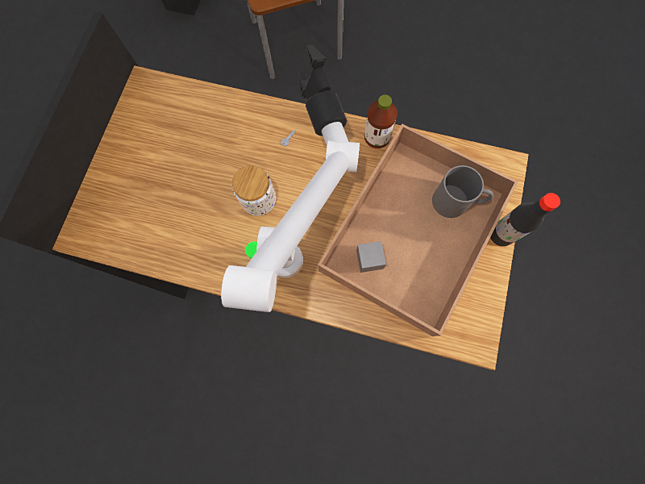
**Question:** pixel (377, 192) vs the bottle at (523, 219), which is further away
**Answer:** Pixel (377, 192).

**Question:** the depth at the jar at (254, 190)? A rough figure will do.
**Answer:** 904 mm.

**Question:** At what distance from the camera does the block at (371, 256) appear? A rough figure will do.
**Answer:** 916 mm.

